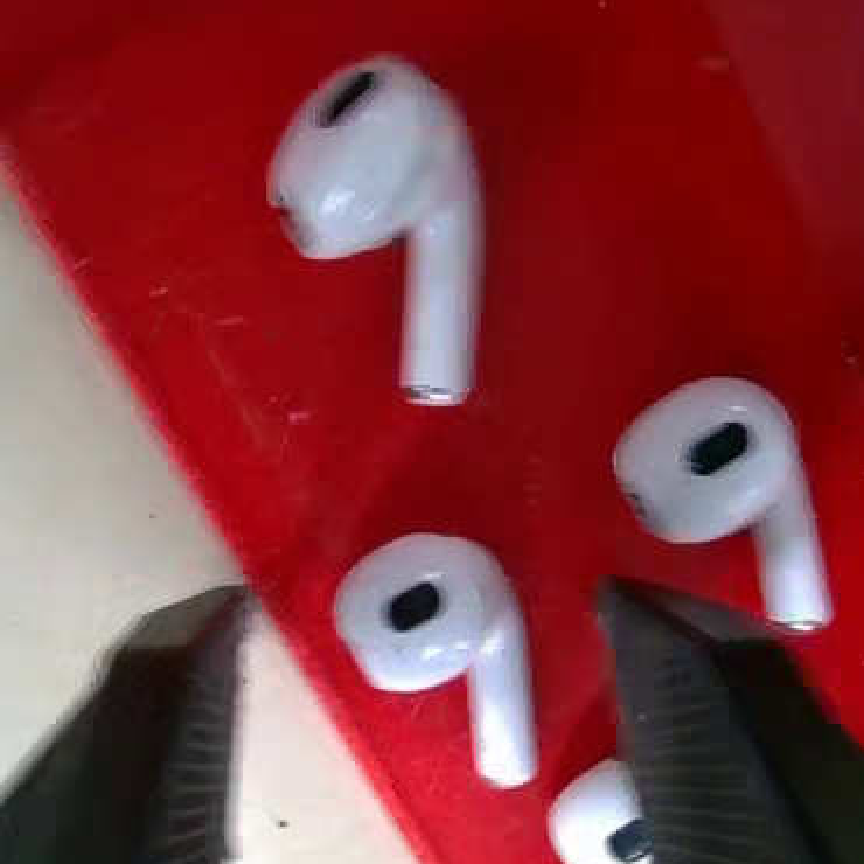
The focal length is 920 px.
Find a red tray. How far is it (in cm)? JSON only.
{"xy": [774, 180], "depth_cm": 10.3}
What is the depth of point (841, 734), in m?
0.07
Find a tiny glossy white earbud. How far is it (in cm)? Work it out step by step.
Location: (706, 461)
Edge pixels: (654, 532), (807, 491)
Span in the image = sqrt((807 - 654)**2 + (532 - 491)**2) = 158 px
Real span ~ 1.8 cm
Depth = focal length * real span / span in the image = 920 * 1.8 / 158 = 10.5 cm
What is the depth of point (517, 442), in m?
0.11
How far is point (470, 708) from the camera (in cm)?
11.2
